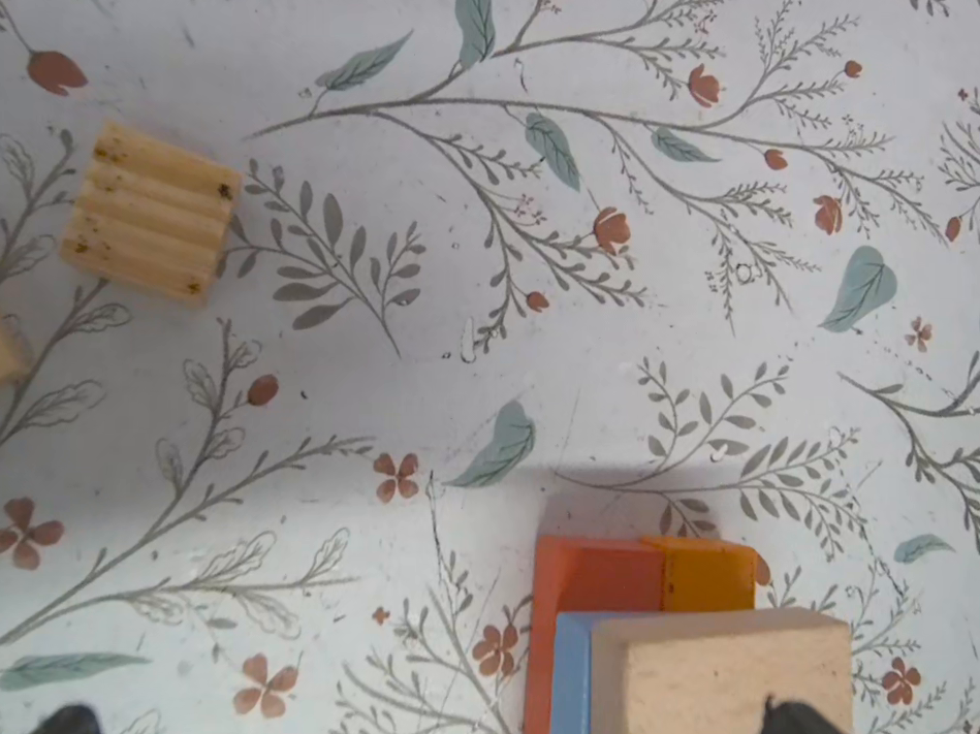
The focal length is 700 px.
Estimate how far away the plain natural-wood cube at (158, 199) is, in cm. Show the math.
Real size ≈ 2.9 cm
Edges: (129, 284), (176, 148)
Size in the image = √((176 - 129)² + (284 - 148)²) = 144 px
Depth = focal length · real size / size in the image = 700 · 2.9 / 144 = 14.1 cm
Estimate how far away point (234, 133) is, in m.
0.170
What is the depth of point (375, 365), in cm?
17.6
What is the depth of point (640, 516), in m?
0.195
